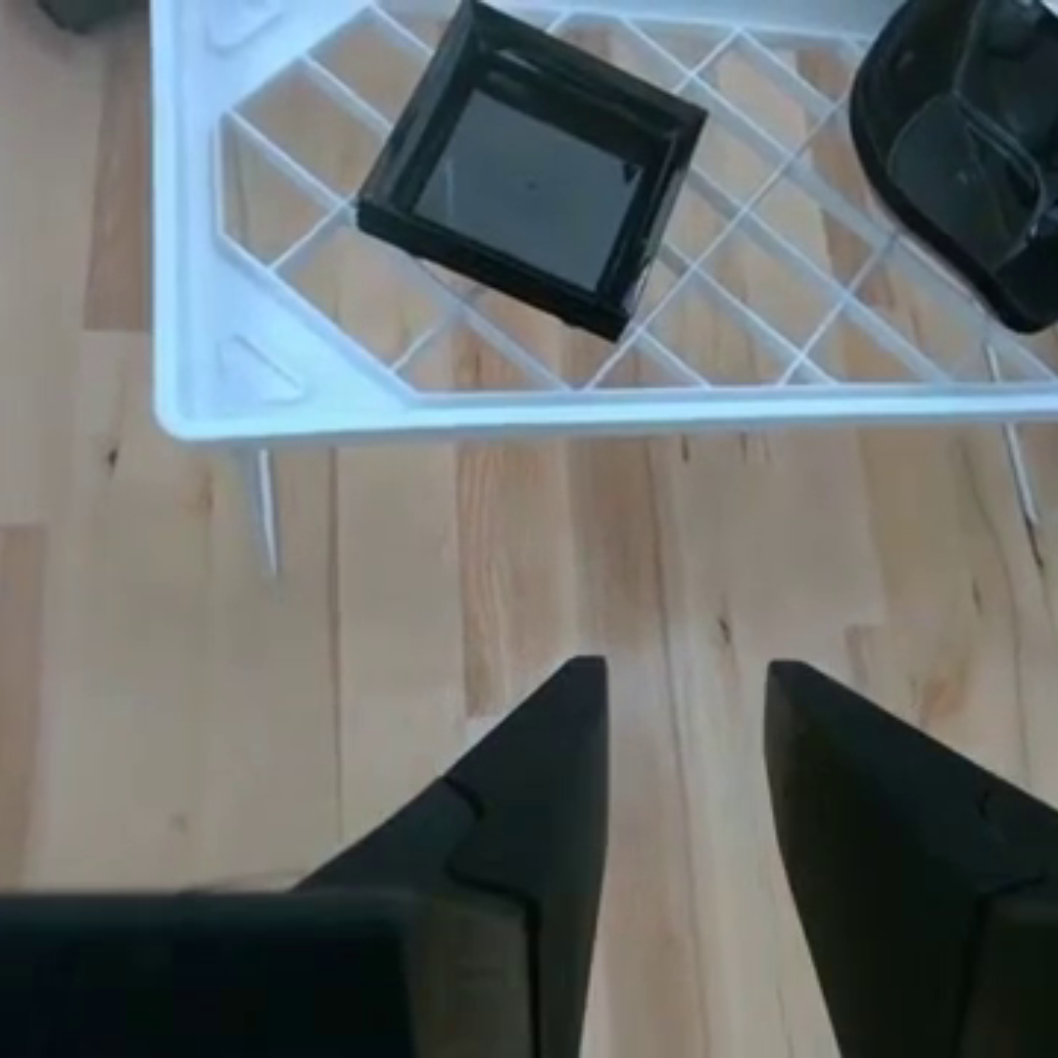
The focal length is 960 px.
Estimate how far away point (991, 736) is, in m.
0.392
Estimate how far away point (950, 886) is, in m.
0.062
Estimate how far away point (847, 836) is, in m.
0.080
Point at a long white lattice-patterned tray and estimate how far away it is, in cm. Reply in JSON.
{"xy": [298, 362], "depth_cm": 20.7}
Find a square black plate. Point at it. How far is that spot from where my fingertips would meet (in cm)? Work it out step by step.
Where the fingertips would meet: at (699, 695), depth ≈ 10.9 cm
Square black plate: at (527, 171), depth ≈ 21.5 cm
Forward = object depth − fingertip depth = 21.5 − 10.9 = 10.6 cm
Right of the fingertips ≈ -2.9 cm
Down from the fingertips ≈ -10.0 cm
Straight-line distance = √(forward² + right² + down²) = √(10.6² + (-2.9)² + (-10.0)²) = 14.9 cm
